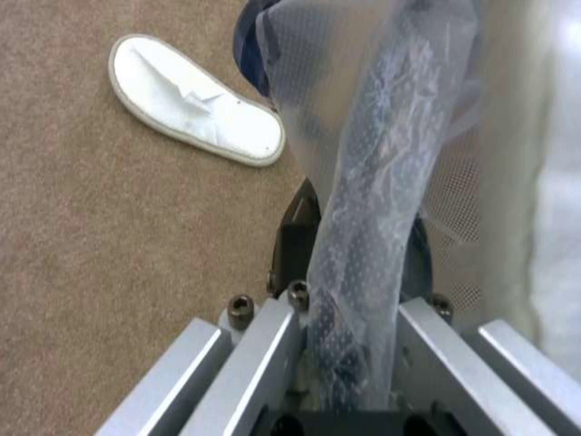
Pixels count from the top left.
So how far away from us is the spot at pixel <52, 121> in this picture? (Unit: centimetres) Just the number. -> 39.7
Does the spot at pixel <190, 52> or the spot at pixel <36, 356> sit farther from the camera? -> spot at pixel <190, 52>
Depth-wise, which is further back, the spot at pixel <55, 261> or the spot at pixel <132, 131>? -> spot at pixel <132, 131>
